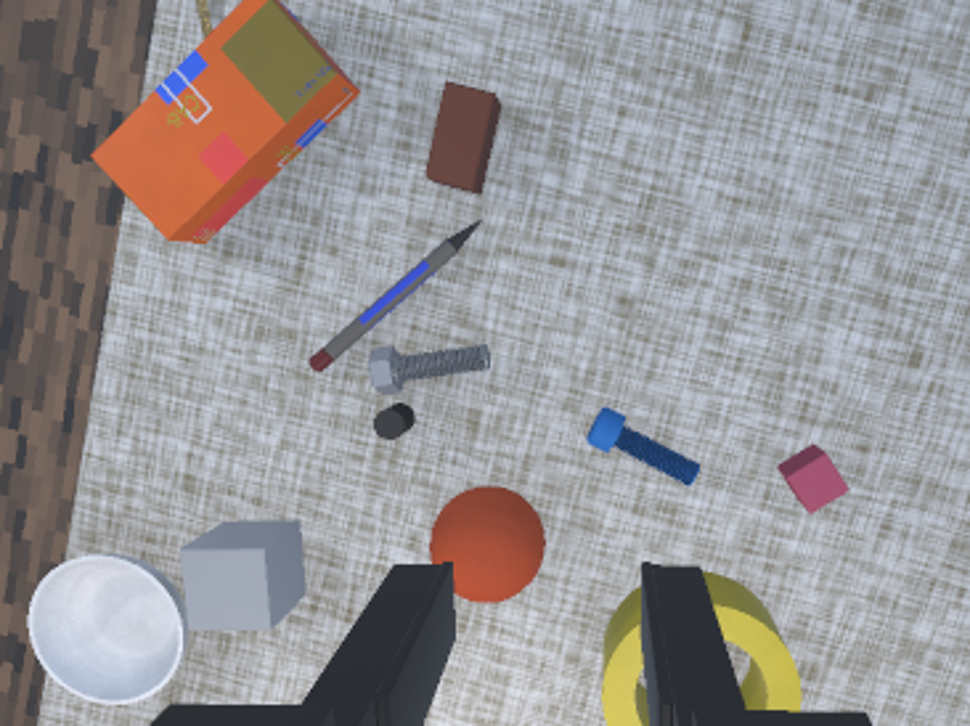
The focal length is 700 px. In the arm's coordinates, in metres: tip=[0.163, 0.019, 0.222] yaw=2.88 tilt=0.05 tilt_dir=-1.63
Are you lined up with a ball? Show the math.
Ball: pixel (488, 544)
Spot straight below the gripper: (589, 382)
Error right in the picture ≈ -0.052 m
Error up in the picture ≈ -0.079 m
Picture right, in the arm's axes = (cos(yaw), sin(yaw)) = (cos(2.88), sin(2.88)) = (-0.966, 0.259)
Picture up, in the arm's axes = (-sin(yaw), cos(yaw)) = (-0.259, -0.966)
Move = error right × picture right + error up × picture up = -0.052 × (-0.966, 0.259) + (-0.079) × (-0.259, -0.966) = (0.071, 0.063) m
Target = tip + move = (0.163, 0.019) + (0.071, 0.063) = (0.234, 0.082) m
Distance to move = √(0.071² + 0.063²) = 0.095 m
Lined up (within 0.02 m)? 0.095 ≥ 0.02, so no
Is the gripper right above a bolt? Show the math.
Bolt: pixel (640, 446)
Spot straight below the gripper: (589, 382)
Error right in the picture ≈ 0.031 m
Error up in the picture ≈ -0.036 m
Picture right, in the arm's axes = (cos(yaw), sin(yaw)) = (cos(2.88), sin(2.88)) = (-0.966, 0.259)
Picture up, in the arm's axes = (-sin(yaw), cos(yaw)) = (-0.259, -0.966)
Move = error right × picture right + error up × picture up = 0.031 × (-0.966, 0.259) + (-0.036) × (-0.259, -0.966) = (-0.021, 0.043) m
Target = tip + move = (0.163, 0.019) + (-0.021, 0.043) = (0.142, 0.062) m
Distance to move = √((-0.021)² + 0.043²) = 0.048 m
Lined up (within 0.02 m)? 0.048 ≥ 0.02, so no
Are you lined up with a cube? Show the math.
Cube: pixel (812, 478)
Spot straight below the gripper: (589, 382)
Error right in the picture ≈ 0.130 m
Error up in the picture ≈ -0.052 m
Picture right, in the arm's axes = (cos(yaw), sin(yaw)) = (cos(2.88), sin(2.88)) = (-0.966, 0.259)
Picture up, in the arm's axes = (-sin(yaw), cos(yaw)) = (-0.259, -0.966)
Move = error right × picture right + error up × picture up = 0.130 × (-0.966, 0.259) + (-0.052) × (-0.259, -0.966) = (-0.112, 0.084) m
Target = tip + move = (0.163, 0.019) + (-0.112, 0.084) = (0.051, 0.103) m
Distance to move = √((-0.112)² + 0.084²) = 0.140 m
Lined up (within 0.02 m)? 0.140 ≥ 0.02, so no
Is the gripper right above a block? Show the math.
Block: pixel (462, 139)
Spot straight below the gripper: (589, 382)
Error right in the picture ≈ -0.068 m
Error up in the picture ≈ 0.138 m
Picture right, in the arm's axes = (cos(yaw), sin(yaw)) = (cos(2.88), sin(2.88)) = (-0.966, 0.259)
Picture up, in the arm's axes = (-sin(yaw), cos(yaw)) = (-0.259, -0.966)
Move = error right × picture right + error up × picture up = -0.068 × (-0.966, 0.259) + 0.138 × (-0.259, -0.966) = (0.030, -0.151) m
Target = tip + move = (0.163, 0.019) + (0.030, -0.151) = (0.193, -0.132) m
Distance to move = √(0.030² + (-0.151)²) = 0.154 m
Lined up (within 0.02 m)? 0.154 ≥ 0.02, so no
